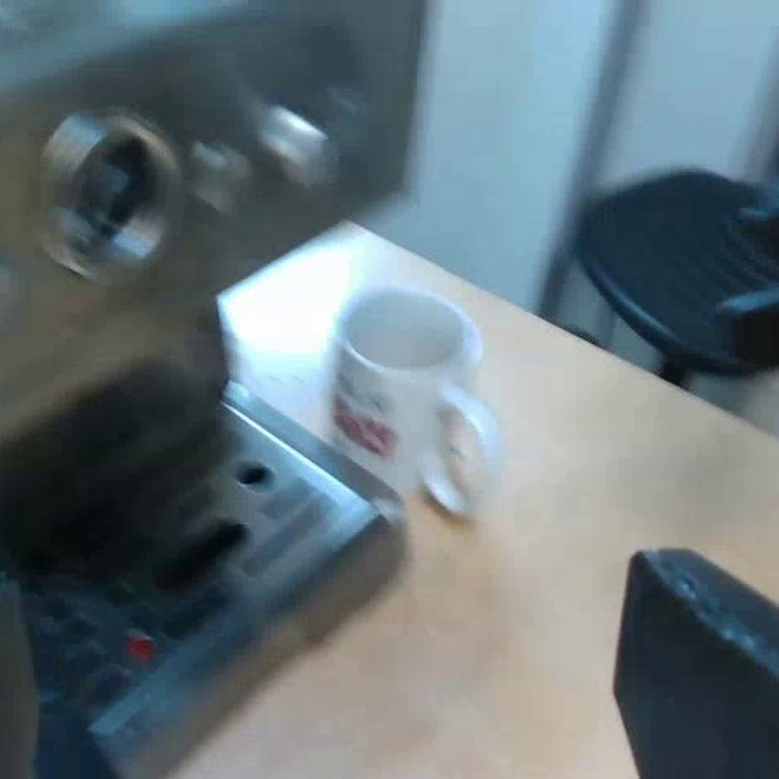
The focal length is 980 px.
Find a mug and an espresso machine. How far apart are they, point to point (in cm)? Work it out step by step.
Mug: pixel (411, 422), depth ≈ 53.5 cm
Espresso machine: pixel (51, 542), depth ≈ 46.7 cm
Difference across the image ≈ 18.7 cm
Depth difference = 53.5 − 46.7 = 6.8 cm
Total distance = √(difference across the image² + depth difference²) = √(18.7² + 6.8²) = 19.9 cm
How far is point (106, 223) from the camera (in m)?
0.270
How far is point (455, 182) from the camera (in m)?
1.501
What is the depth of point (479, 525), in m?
0.569
